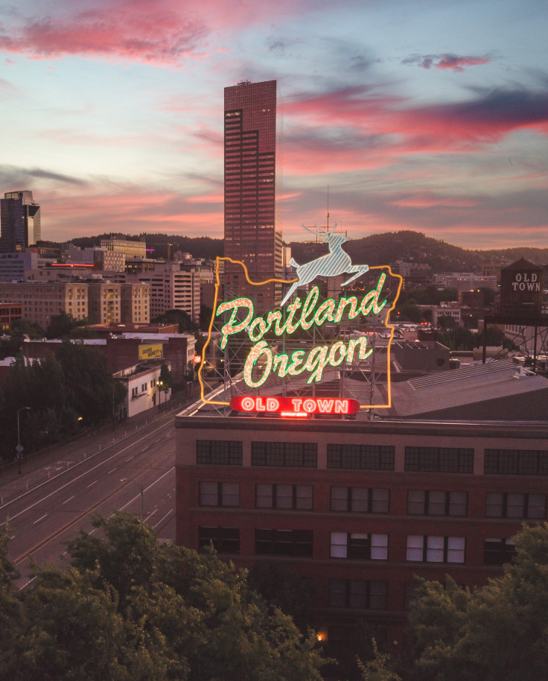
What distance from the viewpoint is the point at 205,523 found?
34438mm

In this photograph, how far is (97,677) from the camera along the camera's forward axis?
16.3m

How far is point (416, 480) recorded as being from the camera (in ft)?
109

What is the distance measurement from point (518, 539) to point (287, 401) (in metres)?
15.7

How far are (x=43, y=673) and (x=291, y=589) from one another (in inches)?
650

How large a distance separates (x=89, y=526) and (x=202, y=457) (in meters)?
22.1

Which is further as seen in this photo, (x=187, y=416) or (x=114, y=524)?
(x=187, y=416)

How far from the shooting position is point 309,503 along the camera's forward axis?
3409 centimetres

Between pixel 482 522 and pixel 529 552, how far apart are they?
40.7 ft

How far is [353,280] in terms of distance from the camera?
3538cm

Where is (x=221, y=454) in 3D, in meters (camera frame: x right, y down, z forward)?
(-3.30, 7.19, 34.62)

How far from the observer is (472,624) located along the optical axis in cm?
2008

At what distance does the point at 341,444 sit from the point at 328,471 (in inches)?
71.1

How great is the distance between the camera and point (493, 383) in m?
39.5

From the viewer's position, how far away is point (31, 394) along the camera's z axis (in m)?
76.8

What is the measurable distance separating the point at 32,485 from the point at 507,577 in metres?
53.3

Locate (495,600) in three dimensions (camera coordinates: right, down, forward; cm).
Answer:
(817, 959, 2028)

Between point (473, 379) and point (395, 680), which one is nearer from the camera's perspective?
point (395, 680)

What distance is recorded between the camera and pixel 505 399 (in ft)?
115

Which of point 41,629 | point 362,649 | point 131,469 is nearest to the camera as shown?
point 41,629

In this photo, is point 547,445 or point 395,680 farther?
point 547,445

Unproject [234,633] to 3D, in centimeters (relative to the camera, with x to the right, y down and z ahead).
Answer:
(-132, 991, 1861)

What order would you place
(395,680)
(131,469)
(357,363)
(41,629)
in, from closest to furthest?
1. (41,629)
2. (395,680)
3. (357,363)
4. (131,469)
